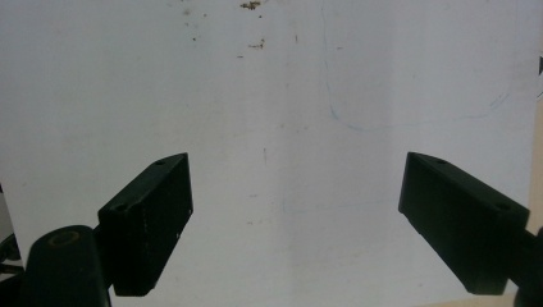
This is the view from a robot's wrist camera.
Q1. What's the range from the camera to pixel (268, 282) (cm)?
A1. Somewhere near 28.0 cm.

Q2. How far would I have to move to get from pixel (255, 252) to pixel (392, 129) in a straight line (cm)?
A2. I'd say 17.8 cm.

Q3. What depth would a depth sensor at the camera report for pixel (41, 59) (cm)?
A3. Close to 23.2 cm.

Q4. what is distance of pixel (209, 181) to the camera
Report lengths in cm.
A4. The camera is 25.9 cm from pixel (209, 181).

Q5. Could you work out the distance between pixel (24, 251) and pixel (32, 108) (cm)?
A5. The distance is about 13.5 cm.

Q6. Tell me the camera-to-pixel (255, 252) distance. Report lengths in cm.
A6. Pixel (255, 252) sits about 27.4 cm away.

